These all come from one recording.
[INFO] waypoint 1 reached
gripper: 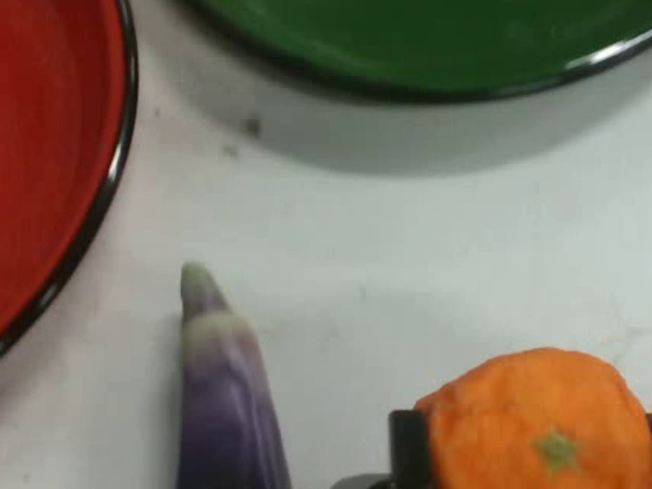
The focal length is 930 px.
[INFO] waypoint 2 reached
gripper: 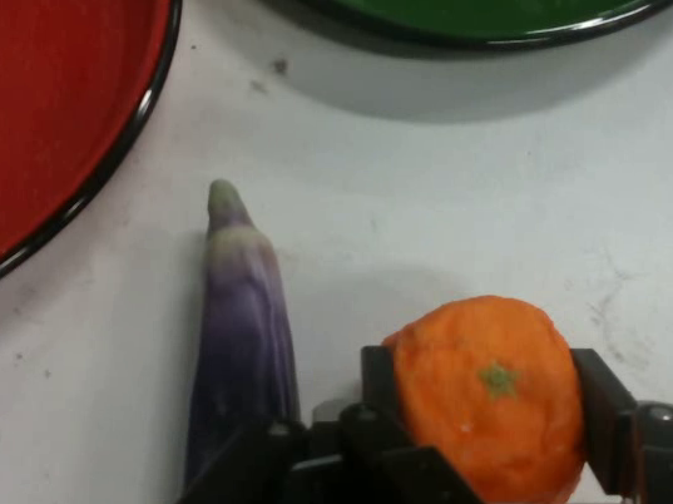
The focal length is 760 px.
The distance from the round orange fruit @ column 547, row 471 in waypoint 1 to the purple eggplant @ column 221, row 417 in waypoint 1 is 0.101 m.
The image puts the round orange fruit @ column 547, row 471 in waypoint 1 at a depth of 0.152 m.
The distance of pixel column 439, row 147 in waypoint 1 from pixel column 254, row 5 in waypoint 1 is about 0.077 m.
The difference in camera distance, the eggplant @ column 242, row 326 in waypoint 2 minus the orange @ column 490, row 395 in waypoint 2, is 0.037 m.
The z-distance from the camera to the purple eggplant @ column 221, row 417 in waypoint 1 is 0.231 m.
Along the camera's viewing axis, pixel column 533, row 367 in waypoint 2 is 0.160 m out.
